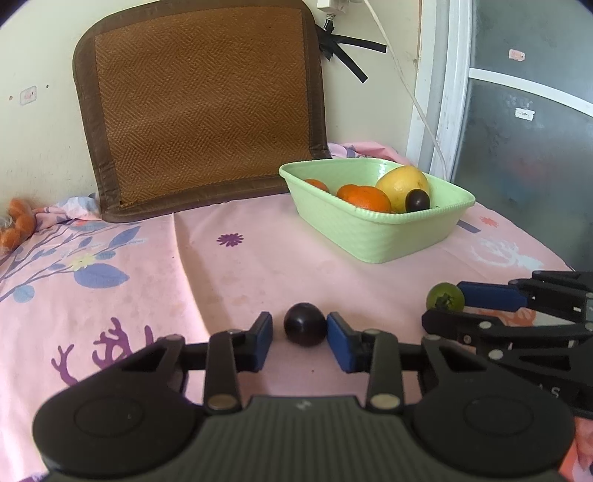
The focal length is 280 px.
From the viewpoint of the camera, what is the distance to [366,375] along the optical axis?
0.140 m

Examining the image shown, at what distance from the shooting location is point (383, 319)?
17.7 cm

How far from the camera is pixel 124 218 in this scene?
0.299 metres

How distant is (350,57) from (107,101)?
1.381 ft

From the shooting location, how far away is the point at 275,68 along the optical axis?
356mm

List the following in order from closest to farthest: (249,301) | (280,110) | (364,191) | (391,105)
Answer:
(249,301), (364,191), (280,110), (391,105)

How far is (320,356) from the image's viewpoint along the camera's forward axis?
0.491 feet

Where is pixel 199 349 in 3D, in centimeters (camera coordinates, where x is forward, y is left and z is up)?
(9.2, 3.8, -3.4)

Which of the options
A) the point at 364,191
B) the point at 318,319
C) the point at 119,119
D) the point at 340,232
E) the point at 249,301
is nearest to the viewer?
the point at 318,319

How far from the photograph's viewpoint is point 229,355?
0.083 meters

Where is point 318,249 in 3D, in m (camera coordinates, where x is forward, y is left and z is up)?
(0.245, -0.013, 0.005)

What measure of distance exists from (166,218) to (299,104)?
0.274 metres

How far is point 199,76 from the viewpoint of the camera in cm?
31.6

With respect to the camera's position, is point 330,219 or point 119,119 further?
point 119,119

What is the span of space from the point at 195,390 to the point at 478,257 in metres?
0.280

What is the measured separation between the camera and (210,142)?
377 mm

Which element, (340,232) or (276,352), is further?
(340,232)

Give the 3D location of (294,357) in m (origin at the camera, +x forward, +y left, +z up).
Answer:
(0.149, 0.005, -0.058)

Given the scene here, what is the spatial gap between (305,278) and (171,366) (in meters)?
0.145

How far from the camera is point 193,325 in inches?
6.39

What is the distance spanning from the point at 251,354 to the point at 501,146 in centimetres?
54.9

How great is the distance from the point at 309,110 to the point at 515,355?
0.440 meters

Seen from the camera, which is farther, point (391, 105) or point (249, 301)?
point (391, 105)
